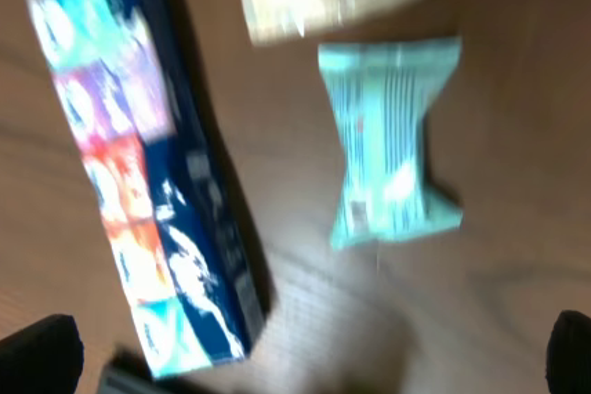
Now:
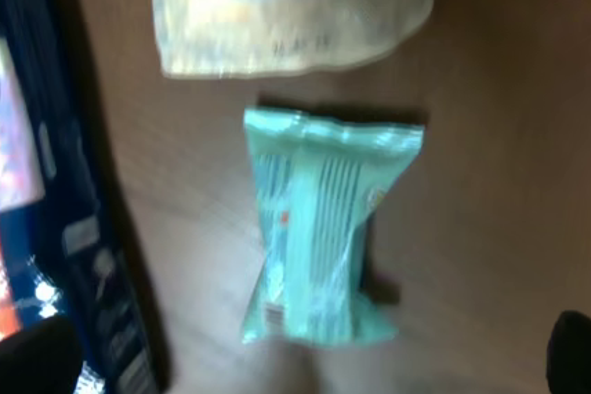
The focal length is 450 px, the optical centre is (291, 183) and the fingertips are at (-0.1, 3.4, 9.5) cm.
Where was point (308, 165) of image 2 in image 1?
[373, 79]
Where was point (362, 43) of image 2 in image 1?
out of view
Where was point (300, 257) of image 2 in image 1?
[375, 156]
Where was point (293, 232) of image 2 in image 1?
[367, 136]
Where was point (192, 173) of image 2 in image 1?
[277, 118]
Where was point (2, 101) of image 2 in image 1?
[144, 59]
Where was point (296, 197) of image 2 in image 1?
[367, 106]
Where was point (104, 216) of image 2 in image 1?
[212, 160]
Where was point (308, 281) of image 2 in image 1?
[384, 173]
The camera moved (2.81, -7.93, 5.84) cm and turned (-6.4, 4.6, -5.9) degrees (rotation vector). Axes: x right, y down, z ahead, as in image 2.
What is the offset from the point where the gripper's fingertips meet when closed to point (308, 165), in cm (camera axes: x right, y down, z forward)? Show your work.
Match in image 1: (373, 79)
Lens distortion: small
Without the rotation = (373, 79) rotated by (6.4, -4.6, 5.9) degrees = (351, 34)
Shift in y = 34 - 165 = -131 px
Pixels from centre = 34 - 183 = -149 px
Depth = (focal length * move down - pixels from centre * move ahead) / shift = (450 * (-7.93) - (-149) * 5.84) / (-131) = (-3568.5 - (-870.16)) / (-131) = -2698.34 / (-131) = 20.6 cm
Right of the camera = (x - centre x) * depth / focal length = (308 - 291) * 20.6 / 450 = 0.8 cm
Down from the camera = (y - centre y) * depth / focal length = (165 - 183) * 20.6 / 450 = -0.8 cm
Offset = (right, down, depth) - fingertips = (0.8, -0.8, 20.6) - (-0.1, 3.4, 9.5) = (0.9, -4.2, 11.1) cm
Is that point where the fingertips would close? no
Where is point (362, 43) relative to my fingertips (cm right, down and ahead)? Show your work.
Match in image 1: out of view, so can't triangulate
Depth ~ 20.0 cm
Right of the camera = (x - centre x) * depth / focal length = (362 - 291) * 20.0 / 450 = 3.2 cm
Down from the camera = (y - centre y) * depth / focal length = (43 - 183) * 20.0 / 450 = -6.2 cm
Offset = (right, down, depth) - fingertips = (3.2, -6.2, 20.0) - (-0.1, 3.4, 9.5) = (3.3, -9.6, 10.5) cm
Is that point where the fingertips would close? no
